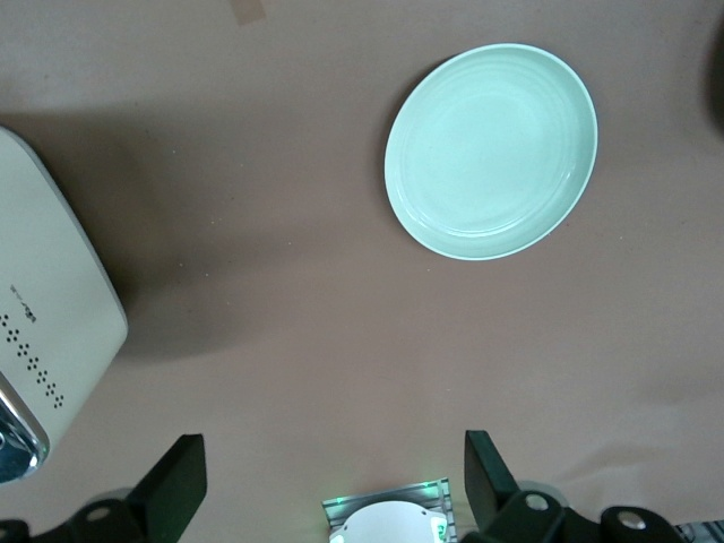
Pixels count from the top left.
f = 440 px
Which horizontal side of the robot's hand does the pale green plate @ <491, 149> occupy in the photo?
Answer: right
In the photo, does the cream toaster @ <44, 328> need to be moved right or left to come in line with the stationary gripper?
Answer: right
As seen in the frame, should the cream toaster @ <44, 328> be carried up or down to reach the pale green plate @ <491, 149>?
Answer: up
